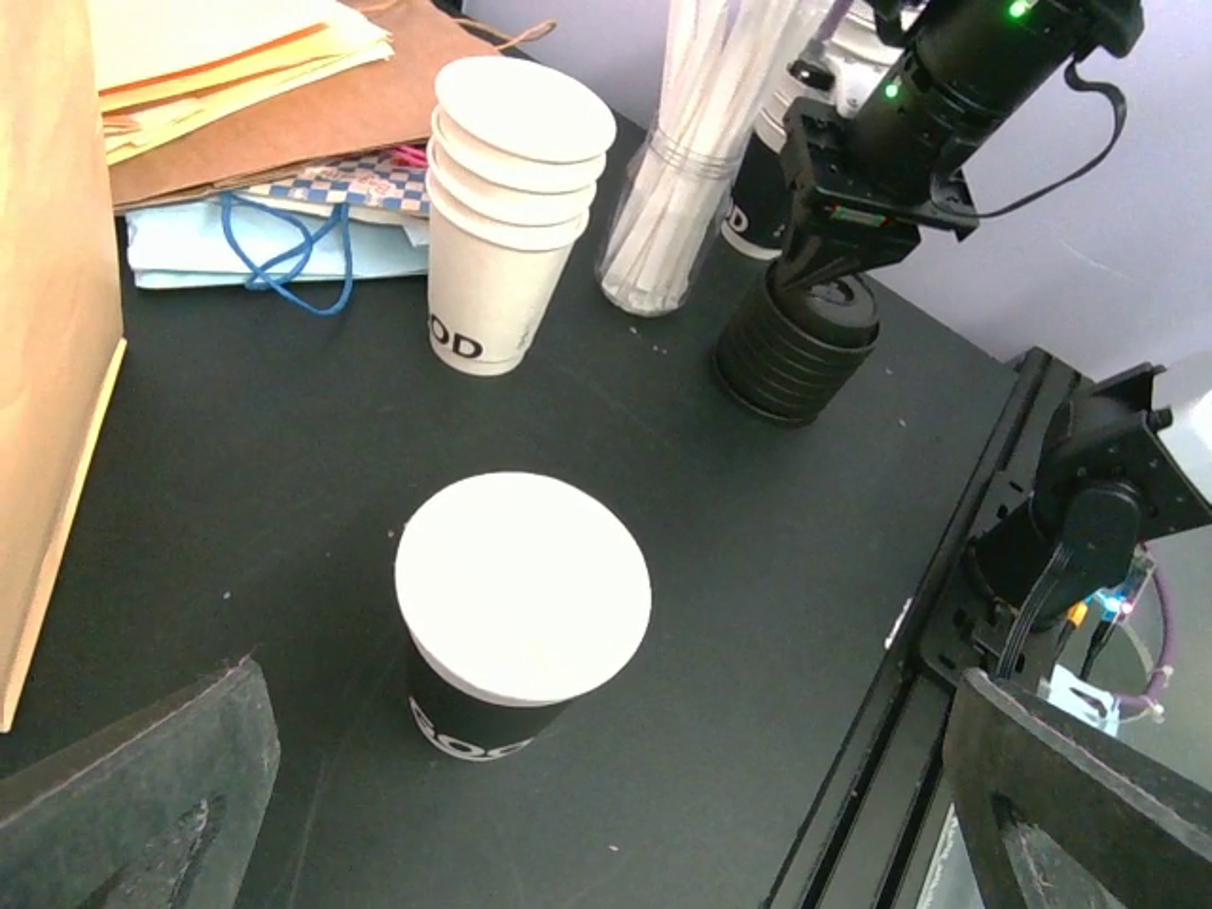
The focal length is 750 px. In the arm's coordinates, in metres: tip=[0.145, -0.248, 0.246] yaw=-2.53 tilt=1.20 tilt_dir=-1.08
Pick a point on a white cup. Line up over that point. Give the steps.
White cup: at (495, 269)
Spot straight below the gripper: below the image
Offset right in the image ≈ -0.024 m
Offset up in the image ≈ 0.292 m
Image right, in the arm's axes = (cos(yaw), sin(yaw)) = (cos(-2.53), sin(-2.53)) = (-0.819, -0.574)
Image up, in the arm's axes = (-sin(yaw), cos(yaw)) = (0.574, -0.819)
Move = offset right × image right + offset up × image up = -0.024 × (-0.819, -0.574) + 0.292 × (0.574, -0.819) = (0.187, -0.225) m
Goal = tip + move = (0.145, -0.248) + (0.187, -0.225) = (0.332, -0.473) m
Length of the move = √(0.187² + (-0.225)²) = 0.293 m
Lined up to begin with (within 0.02 m)? 0.293 ≥ 0.02, so no
